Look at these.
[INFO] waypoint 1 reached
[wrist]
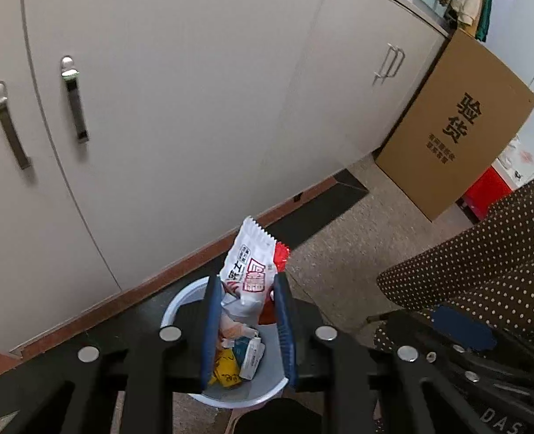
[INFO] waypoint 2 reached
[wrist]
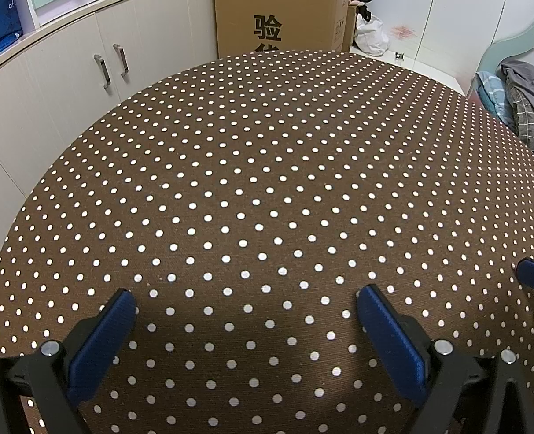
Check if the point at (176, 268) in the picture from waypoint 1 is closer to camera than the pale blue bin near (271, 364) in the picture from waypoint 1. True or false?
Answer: False
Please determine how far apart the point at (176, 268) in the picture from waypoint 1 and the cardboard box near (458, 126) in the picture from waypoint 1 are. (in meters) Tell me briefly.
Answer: They're about 1.199 m apart.
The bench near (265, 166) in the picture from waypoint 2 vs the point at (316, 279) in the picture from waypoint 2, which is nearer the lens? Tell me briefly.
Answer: Looks like the point at (316, 279) in the picture from waypoint 2.
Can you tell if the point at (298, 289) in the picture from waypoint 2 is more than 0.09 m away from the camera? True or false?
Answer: True
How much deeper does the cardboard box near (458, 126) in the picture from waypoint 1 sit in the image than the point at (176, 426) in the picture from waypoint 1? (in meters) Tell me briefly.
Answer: Roughly 0.393 m.
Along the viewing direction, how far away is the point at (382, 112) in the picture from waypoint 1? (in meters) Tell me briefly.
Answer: Approximately 0.873 m.
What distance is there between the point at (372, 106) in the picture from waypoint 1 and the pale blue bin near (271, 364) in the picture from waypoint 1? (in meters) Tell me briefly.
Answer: They're about 0.778 m apart.
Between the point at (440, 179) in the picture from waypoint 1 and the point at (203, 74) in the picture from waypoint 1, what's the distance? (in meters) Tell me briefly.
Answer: About 1.170 m.
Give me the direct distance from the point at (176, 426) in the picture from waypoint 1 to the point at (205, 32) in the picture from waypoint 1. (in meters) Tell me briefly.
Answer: Roughly 0.784 m in a straight line.
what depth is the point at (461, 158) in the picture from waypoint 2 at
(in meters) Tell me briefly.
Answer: Around 0.177 m.
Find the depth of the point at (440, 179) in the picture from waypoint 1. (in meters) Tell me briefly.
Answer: Approximately 1.057 m.
